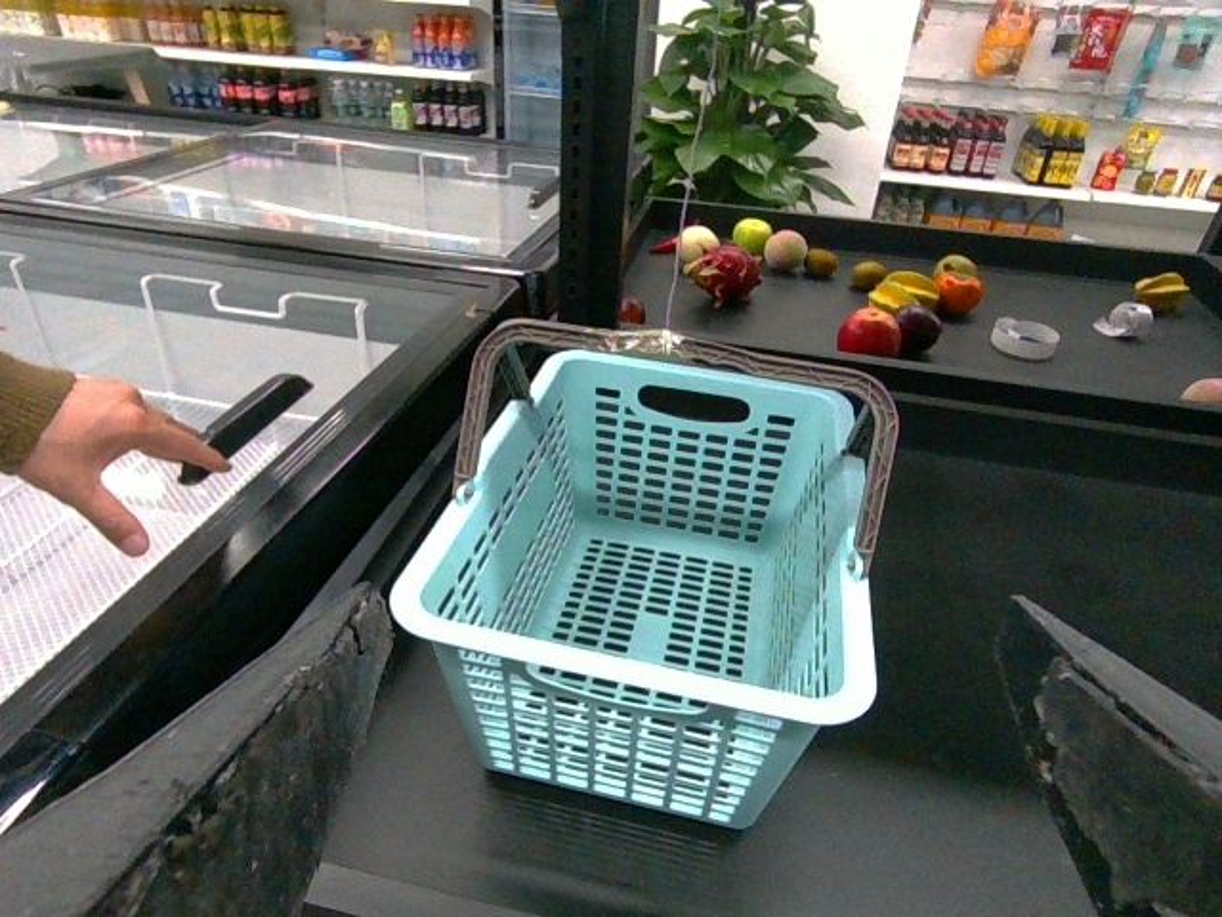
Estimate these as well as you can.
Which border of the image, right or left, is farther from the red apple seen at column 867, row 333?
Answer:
left
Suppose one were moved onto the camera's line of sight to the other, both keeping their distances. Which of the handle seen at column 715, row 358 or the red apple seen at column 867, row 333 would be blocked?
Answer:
the red apple
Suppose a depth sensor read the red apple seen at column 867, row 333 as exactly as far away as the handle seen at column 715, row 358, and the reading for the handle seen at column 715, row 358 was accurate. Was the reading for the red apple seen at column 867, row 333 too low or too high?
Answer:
too low
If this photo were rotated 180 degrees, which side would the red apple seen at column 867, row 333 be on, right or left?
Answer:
left
